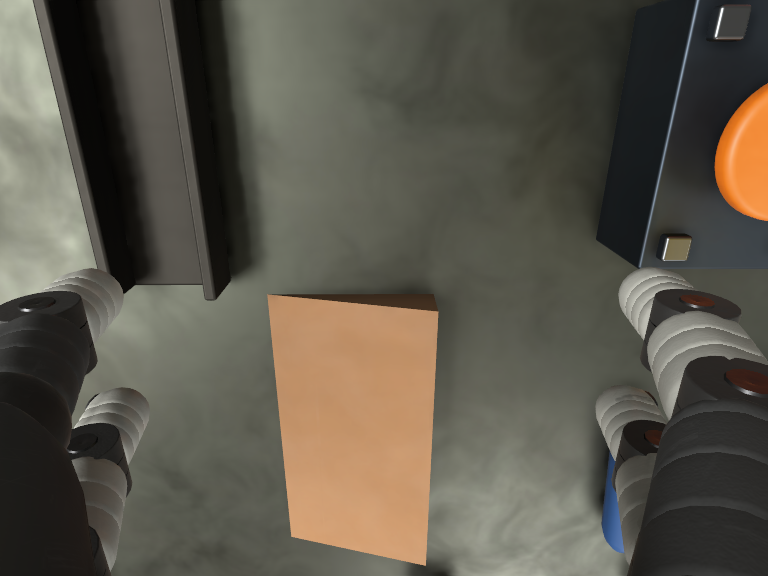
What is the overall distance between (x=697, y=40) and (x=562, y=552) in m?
0.426

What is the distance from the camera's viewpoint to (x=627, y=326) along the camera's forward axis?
357 mm

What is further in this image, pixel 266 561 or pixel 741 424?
pixel 266 561

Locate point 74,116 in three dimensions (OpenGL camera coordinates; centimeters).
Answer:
(-17.2, 9.5, -26.5)

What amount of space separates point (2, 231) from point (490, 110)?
334mm

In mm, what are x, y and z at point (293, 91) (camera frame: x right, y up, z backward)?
(-55, 120, -293)

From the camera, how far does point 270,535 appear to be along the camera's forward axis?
434mm

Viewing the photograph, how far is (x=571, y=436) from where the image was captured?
0.395 meters

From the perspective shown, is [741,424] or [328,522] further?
[328,522]

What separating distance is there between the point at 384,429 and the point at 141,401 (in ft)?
0.817

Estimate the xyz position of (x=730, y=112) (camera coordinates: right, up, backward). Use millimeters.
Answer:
(176, 89, -243)

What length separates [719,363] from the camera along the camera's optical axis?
3.08 inches

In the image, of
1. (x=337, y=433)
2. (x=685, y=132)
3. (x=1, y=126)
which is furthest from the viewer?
(x=337, y=433)

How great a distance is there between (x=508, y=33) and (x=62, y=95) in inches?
9.98

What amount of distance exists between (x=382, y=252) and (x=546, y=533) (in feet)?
1.014

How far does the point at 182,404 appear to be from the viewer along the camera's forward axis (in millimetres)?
379

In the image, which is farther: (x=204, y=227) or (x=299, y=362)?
(x=299, y=362)

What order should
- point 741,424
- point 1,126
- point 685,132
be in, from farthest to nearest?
point 1,126, point 685,132, point 741,424

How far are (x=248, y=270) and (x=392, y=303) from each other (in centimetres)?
10.4

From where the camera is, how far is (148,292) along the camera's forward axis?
13.47 inches

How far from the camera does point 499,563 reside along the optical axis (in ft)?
1.480

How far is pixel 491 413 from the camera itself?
386 mm

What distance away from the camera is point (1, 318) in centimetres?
9.5
